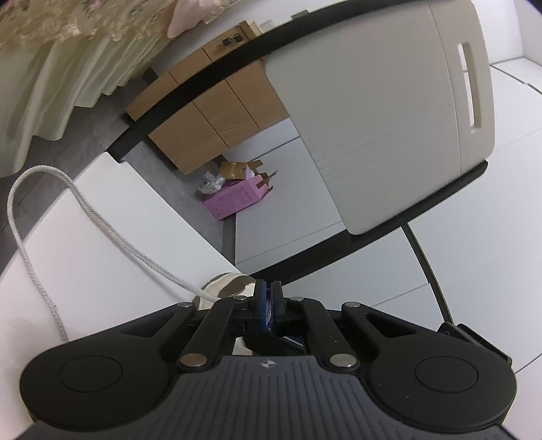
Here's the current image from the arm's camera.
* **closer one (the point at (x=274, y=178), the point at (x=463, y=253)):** the point at (x=463, y=253)
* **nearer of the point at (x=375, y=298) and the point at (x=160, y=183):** the point at (x=375, y=298)
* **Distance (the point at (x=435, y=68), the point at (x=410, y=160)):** 5.5 inches
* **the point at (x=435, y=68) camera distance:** 8.7 inches
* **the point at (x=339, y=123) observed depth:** 10.5 inches
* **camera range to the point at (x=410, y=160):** 12.2 inches
